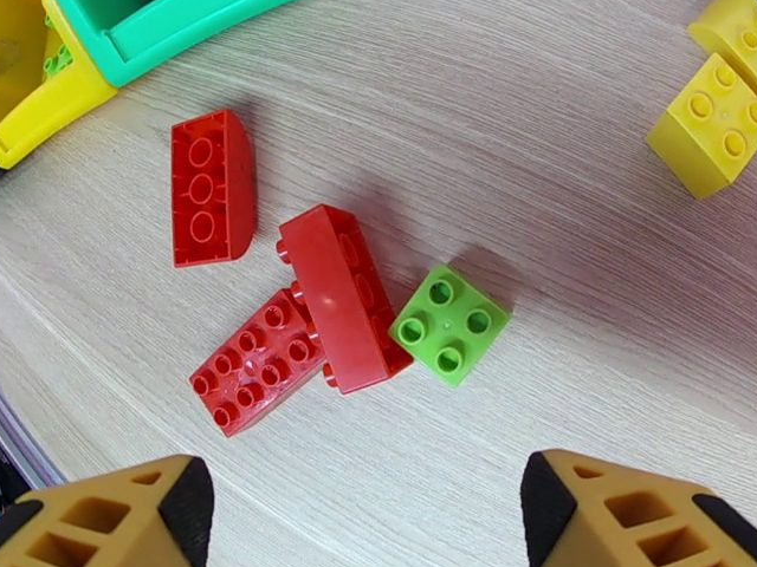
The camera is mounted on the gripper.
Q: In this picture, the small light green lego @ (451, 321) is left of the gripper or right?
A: right
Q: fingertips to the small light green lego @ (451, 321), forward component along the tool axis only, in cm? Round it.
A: ~8 cm
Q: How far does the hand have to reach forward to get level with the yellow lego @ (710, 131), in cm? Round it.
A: ~6 cm
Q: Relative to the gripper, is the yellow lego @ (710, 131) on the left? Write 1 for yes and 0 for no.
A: 0
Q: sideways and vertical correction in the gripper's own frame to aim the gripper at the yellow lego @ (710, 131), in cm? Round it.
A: 11 cm right, 6 cm up
